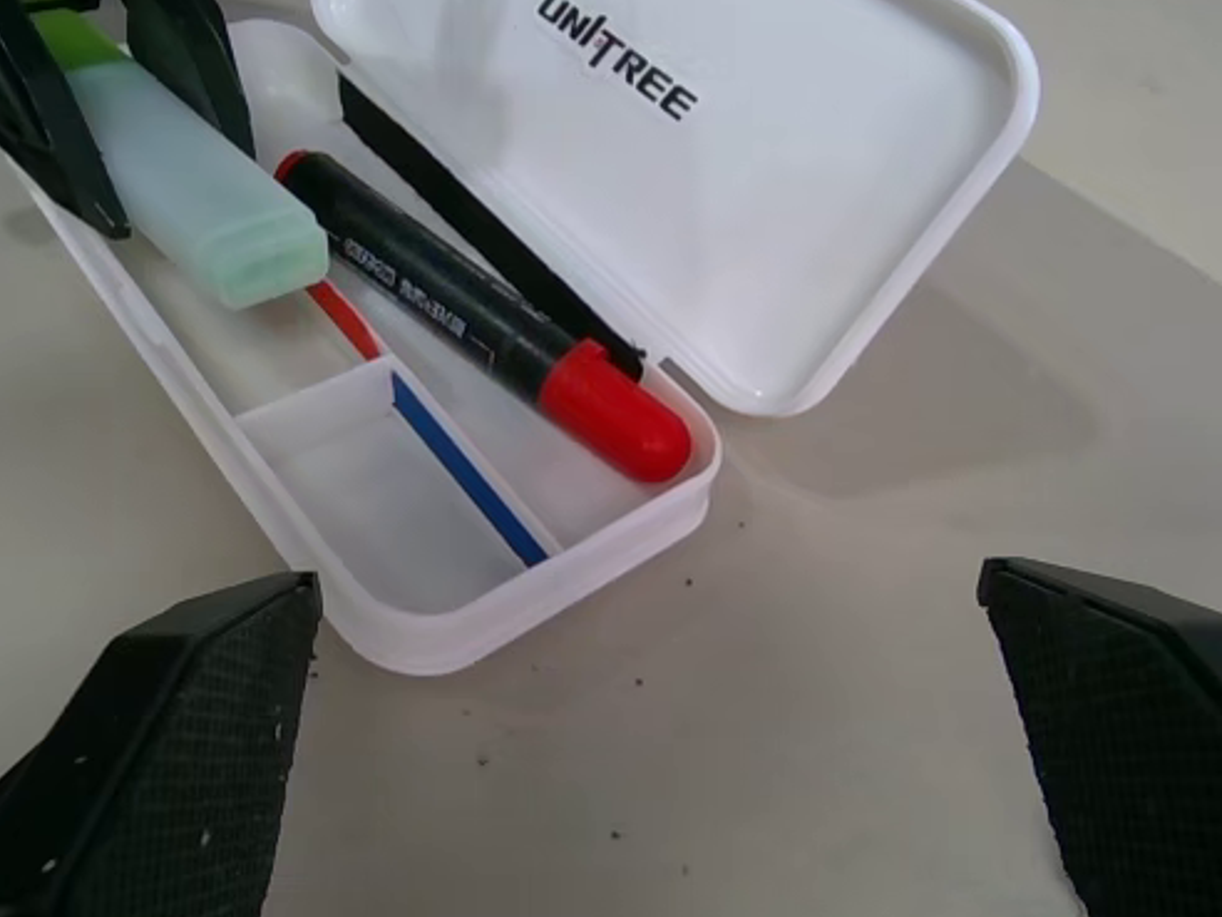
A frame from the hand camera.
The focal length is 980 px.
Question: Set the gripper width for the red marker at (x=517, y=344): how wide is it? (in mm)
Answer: 16 mm

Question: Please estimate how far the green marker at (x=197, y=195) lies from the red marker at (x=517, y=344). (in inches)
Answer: 2.9 in

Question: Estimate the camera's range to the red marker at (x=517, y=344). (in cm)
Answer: 20.9 cm

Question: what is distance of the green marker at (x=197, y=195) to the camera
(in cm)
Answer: 20.3 cm

